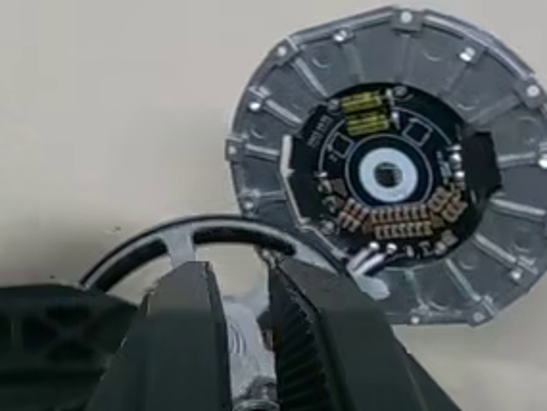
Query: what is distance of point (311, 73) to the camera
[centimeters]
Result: That's 20.0 cm.
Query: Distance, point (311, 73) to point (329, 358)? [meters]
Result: Around 0.134 m.
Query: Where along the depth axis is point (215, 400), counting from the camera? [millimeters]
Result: Approximately 68 mm.
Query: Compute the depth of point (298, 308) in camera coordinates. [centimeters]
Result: 8.5 cm or so.
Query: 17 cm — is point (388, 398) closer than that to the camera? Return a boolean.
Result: True
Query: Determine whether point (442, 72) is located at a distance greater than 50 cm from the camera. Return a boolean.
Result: False
